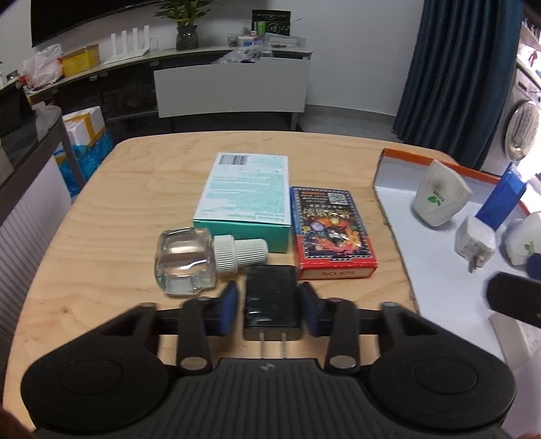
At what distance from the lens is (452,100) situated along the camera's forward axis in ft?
2.85

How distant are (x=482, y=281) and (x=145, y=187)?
362 millimetres

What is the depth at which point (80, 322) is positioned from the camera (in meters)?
0.14

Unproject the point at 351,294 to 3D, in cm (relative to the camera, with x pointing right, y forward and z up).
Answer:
(5.9, 17.3, -4.6)

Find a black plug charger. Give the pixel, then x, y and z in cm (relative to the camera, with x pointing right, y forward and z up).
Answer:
(272, 306), at (0.2, 14.1, -4.3)

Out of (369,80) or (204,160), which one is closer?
(204,160)

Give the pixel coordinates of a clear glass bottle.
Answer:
(184, 265)

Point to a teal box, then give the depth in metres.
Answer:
(249, 199), 0.191 metres

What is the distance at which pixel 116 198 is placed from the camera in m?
0.23

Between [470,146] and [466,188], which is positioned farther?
[470,146]

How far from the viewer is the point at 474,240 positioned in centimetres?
18.1

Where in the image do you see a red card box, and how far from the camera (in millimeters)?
(333,233), 187 millimeters

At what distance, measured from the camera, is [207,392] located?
49 mm

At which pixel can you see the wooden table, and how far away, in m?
(118, 216), 0.214 m

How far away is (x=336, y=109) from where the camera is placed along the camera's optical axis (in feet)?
4.70

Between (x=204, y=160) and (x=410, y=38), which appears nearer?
(x=204, y=160)

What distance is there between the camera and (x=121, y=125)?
42.89 inches

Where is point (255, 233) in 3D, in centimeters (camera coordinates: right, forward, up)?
(-1.0, 17.8, -0.2)

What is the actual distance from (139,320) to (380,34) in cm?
166.7

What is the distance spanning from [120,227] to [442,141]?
137.3cm

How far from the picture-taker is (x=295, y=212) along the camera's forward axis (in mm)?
202

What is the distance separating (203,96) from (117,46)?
0.70 meters
